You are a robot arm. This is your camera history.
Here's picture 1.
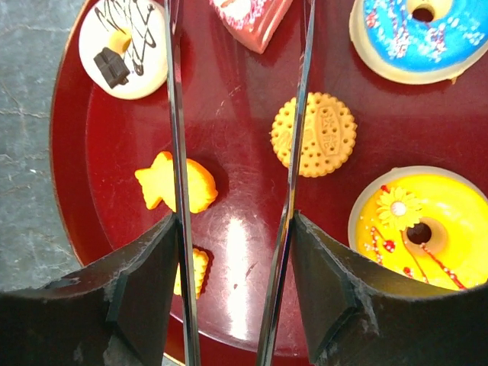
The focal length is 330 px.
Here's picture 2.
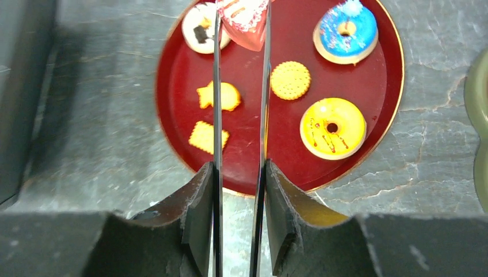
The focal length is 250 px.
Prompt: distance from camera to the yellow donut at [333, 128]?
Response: Around 26.4 centimetres.

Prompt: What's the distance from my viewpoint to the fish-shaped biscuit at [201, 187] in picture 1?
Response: Maybe 20.0 centimetres.

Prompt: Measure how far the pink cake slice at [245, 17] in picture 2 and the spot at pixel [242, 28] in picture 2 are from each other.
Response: That's roughly 0.6 centimetres.

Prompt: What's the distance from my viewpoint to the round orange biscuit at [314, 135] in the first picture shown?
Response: Approximately 18.7 centimetres.

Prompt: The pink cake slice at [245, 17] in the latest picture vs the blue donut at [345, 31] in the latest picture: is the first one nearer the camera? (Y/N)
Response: Y

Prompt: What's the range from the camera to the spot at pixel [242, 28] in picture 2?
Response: I'd say 16.4 centimetres.

